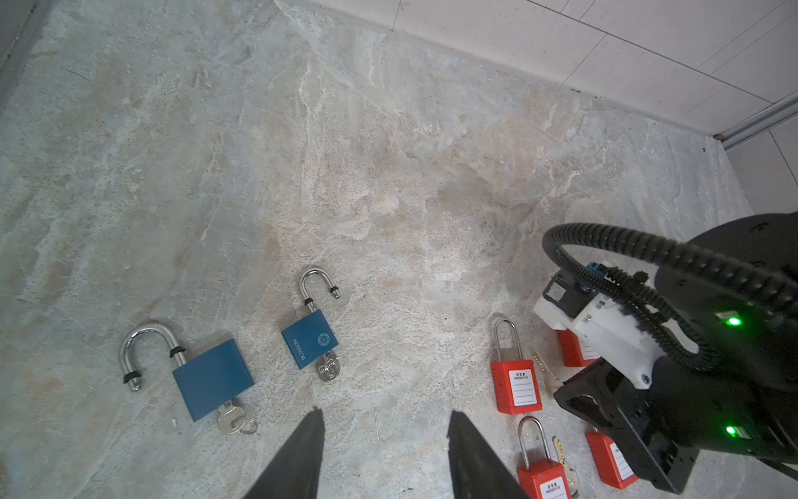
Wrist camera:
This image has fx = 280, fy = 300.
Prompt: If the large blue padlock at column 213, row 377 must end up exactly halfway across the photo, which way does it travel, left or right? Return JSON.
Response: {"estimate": "right"}

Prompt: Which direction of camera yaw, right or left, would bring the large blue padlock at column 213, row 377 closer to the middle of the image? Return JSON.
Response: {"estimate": "left"}

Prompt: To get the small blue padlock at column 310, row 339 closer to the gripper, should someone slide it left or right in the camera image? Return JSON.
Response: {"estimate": "right"}

